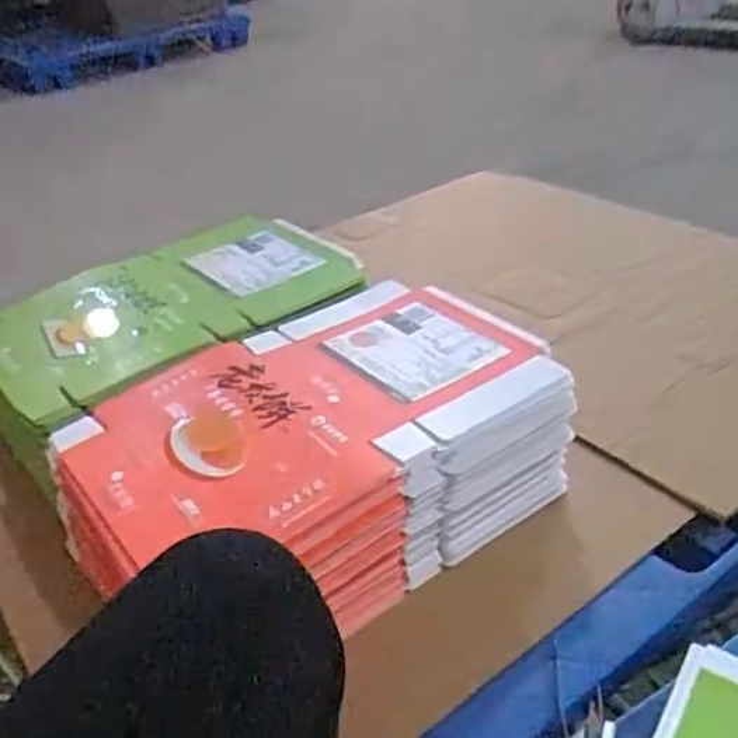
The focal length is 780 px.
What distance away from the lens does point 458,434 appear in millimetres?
718

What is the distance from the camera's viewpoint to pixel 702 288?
107.1 centimetres

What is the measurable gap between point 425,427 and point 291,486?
139 mm

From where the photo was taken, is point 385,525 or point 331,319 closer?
point 385,525

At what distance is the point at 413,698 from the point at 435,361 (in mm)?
323

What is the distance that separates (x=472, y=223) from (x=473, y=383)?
0.851m

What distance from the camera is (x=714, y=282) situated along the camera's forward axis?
3.484 ft

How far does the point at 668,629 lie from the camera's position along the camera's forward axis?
2.264 feet

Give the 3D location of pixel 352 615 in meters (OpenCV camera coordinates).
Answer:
(-0.015, 0.221, 0.705)

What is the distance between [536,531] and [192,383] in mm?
380

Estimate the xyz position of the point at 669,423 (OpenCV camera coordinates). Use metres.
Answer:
(0.416, 0.075, 1.083)

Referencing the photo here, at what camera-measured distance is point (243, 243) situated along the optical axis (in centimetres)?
112.1

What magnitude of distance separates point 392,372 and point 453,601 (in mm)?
231

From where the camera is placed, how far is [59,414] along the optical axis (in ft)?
2.704

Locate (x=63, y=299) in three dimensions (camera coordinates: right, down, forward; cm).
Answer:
(-39.9, -9.1, 102.5)

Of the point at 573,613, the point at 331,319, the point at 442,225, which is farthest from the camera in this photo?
the point at 442,225

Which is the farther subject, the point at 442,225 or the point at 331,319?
the point at 442,225

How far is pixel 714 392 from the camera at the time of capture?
106.0cm

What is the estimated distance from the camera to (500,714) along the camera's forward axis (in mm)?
639

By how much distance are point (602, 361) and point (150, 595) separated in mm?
759

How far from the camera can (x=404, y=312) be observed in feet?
2.939

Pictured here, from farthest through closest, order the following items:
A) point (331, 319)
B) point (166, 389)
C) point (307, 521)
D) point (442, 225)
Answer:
1. point (442, 225)
2. point (331, 319)
3. point (166, 389)
4. point (307, 521)

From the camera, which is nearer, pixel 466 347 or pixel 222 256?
pixel 466 347
